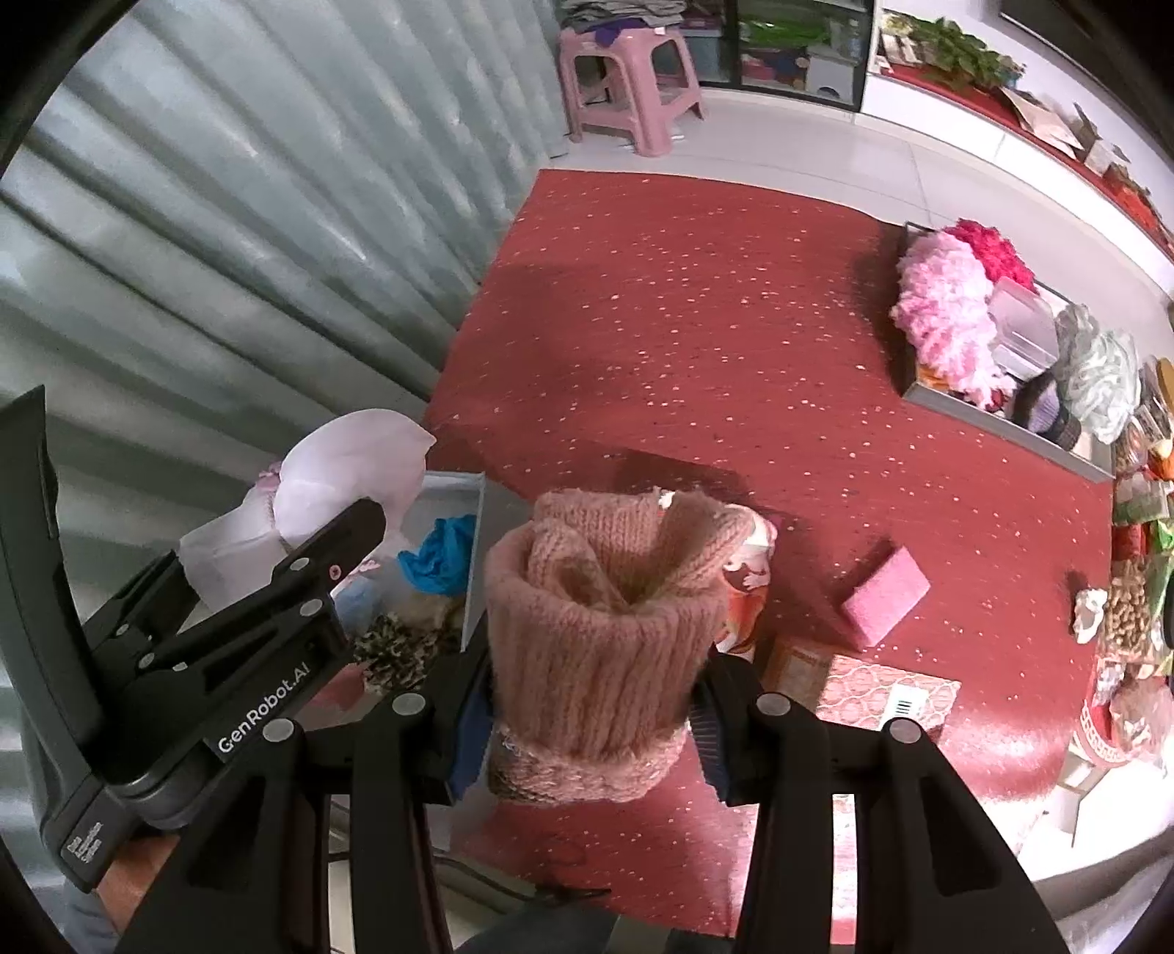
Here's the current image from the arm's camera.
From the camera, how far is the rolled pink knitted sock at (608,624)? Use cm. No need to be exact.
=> ~8cm
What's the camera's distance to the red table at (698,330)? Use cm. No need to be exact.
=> ~38cm
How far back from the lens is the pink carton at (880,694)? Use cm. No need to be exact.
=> ~16cm
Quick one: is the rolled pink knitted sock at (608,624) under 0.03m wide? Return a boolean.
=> False
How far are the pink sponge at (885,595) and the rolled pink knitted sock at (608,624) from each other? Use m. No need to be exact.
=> ~0.30m
